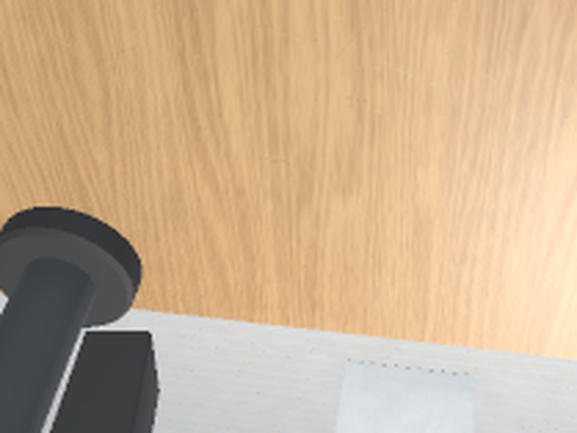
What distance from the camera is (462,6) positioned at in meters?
0.412

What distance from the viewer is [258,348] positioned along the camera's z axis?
2270 millimetres

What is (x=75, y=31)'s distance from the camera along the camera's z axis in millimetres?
462

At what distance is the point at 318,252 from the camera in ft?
1.800

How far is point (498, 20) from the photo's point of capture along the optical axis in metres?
0.414
